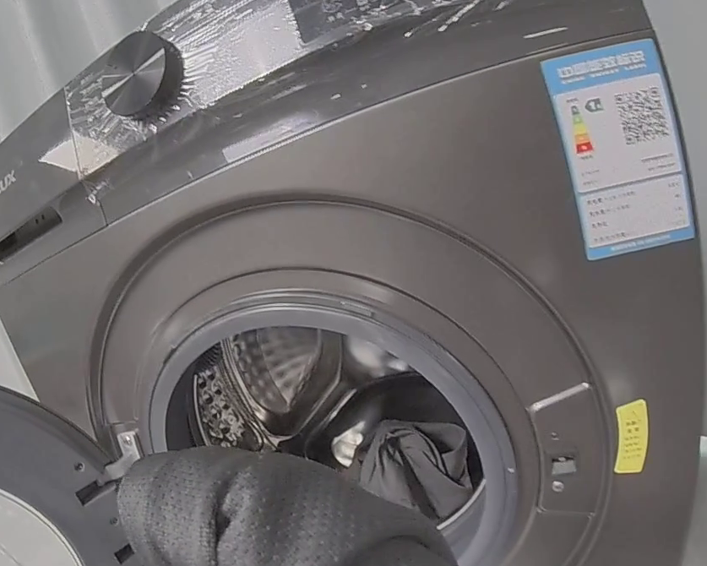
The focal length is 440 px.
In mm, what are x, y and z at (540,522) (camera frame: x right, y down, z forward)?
(153, 180, 305)

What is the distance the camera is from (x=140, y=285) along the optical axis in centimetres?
33.2

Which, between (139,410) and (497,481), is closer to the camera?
(497,481)

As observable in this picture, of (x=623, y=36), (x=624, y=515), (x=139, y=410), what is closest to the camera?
(x=623, y=36)

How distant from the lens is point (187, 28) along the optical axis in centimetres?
26.5

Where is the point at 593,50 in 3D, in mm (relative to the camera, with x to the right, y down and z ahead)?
(135, -129, 223)

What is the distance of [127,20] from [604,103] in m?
0.955

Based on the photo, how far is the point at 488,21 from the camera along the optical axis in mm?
228

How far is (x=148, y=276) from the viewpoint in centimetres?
32.9

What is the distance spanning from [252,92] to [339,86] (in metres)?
0.054

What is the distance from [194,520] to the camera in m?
0.067

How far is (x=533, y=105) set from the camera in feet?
0.779

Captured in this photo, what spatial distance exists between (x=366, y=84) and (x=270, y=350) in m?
0.505

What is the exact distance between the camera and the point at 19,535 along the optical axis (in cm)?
28.1

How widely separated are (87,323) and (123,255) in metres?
0.088

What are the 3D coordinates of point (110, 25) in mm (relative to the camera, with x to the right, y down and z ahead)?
(-497, -582, 804)

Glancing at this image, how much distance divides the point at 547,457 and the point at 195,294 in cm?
29.1

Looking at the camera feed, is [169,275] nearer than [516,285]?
No

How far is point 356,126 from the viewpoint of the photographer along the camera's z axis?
0.260 meters

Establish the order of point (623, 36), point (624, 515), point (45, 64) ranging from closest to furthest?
point (623, 36), point (624, 515), point (45, 64)

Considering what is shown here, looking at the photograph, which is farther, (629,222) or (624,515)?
(624,515)

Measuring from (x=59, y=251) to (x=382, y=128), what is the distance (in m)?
0.290

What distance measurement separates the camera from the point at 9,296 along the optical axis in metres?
0.370
